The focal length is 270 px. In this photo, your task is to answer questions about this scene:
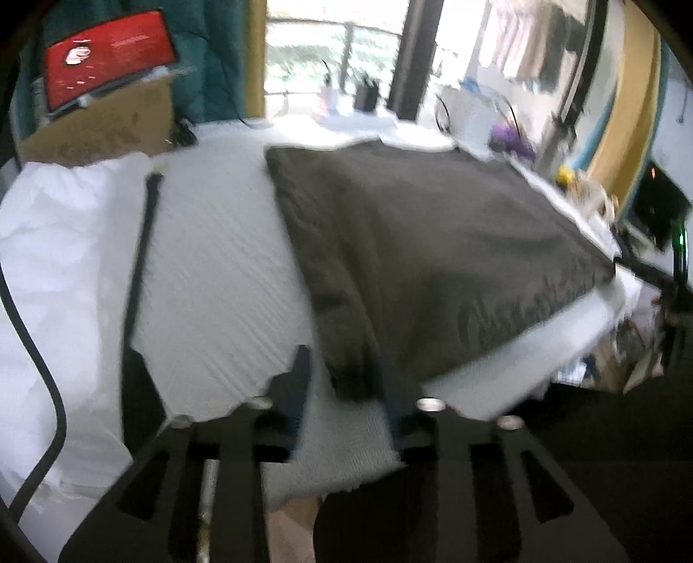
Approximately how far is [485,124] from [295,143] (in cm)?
45.8

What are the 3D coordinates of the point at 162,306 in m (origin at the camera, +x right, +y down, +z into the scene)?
(-0.133, 0.015, 0.161)

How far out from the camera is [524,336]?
0.195 metres

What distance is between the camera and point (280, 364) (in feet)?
0.505

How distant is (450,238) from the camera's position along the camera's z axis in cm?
25.6

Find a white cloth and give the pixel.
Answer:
(65, 259)

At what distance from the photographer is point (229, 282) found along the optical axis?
18.6 cm

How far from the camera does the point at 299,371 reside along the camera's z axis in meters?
0.102

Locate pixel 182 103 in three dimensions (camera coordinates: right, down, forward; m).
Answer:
(-0.313, -0.351, 0.351)

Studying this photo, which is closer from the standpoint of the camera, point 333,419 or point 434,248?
point 333,419

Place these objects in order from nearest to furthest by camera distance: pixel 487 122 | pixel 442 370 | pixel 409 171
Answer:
1. pixel 442 370
2. pixel 409 171
3. pixel 487 122

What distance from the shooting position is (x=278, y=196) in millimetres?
257

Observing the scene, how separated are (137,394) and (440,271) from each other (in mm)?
247

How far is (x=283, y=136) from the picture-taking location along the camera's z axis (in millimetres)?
389

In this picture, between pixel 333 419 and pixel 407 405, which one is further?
pixel 333 419

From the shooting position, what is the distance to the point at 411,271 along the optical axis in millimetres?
214

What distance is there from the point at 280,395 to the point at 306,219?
0.175 meters

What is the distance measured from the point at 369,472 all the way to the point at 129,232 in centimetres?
26.3
